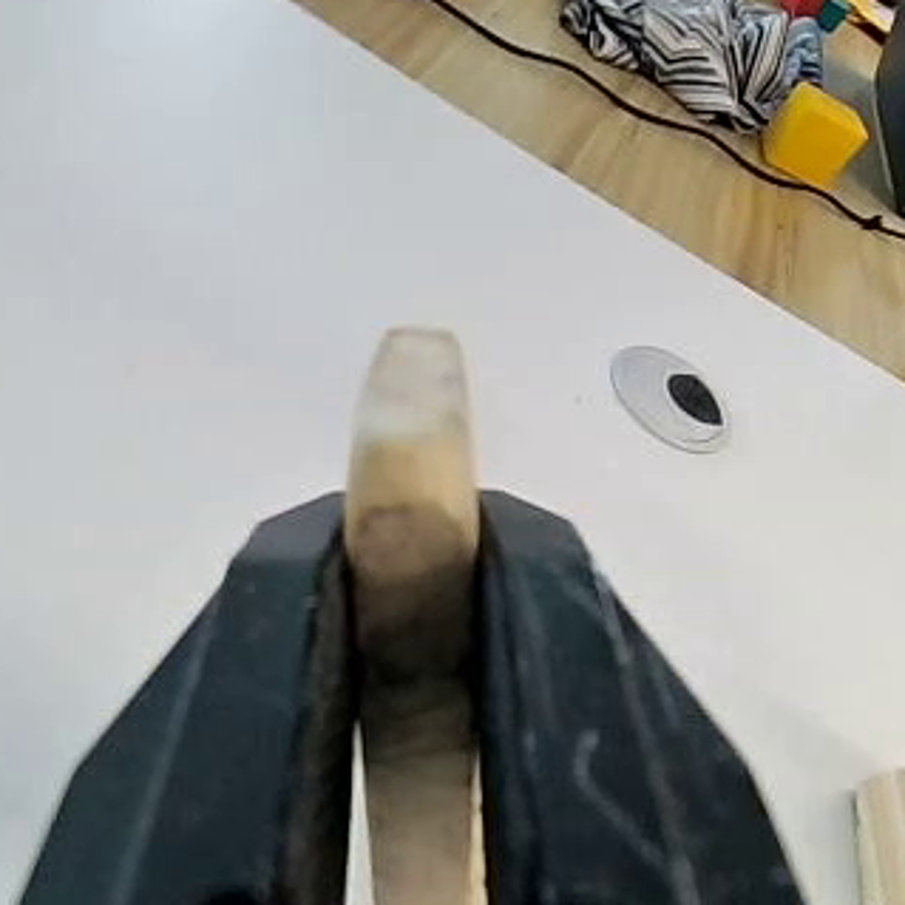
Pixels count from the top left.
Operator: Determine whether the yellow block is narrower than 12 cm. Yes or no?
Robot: Yes
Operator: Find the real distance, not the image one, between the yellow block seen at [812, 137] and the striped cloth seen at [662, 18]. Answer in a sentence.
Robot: The distance of the yellow block seen at [812, 137] from the striped cloth seen at [662, 18] is about 14.6 cm.
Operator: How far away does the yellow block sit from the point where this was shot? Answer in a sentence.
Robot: The z-distance from the camera to the yellow block is 63.1 cm.
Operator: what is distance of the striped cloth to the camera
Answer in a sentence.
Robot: The striped cloth lies at roughly 66.0 cm from the camera.
